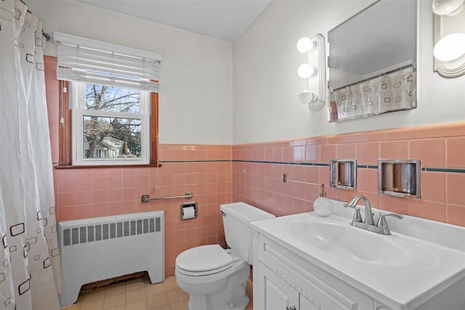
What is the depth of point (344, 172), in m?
1.173
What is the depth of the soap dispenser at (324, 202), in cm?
116.4
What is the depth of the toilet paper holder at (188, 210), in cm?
212.9
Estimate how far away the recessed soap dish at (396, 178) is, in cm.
93.4
